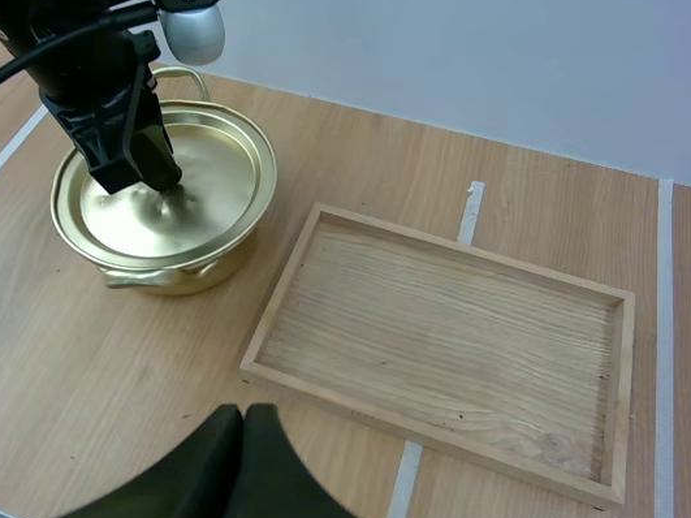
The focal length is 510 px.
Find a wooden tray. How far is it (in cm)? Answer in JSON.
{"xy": [488, 357], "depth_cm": 37.5}
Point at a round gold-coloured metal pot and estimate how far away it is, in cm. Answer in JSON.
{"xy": [176, 242], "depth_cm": 35.3}
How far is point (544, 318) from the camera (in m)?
0.390
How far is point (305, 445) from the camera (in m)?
0.355
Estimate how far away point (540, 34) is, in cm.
39.4
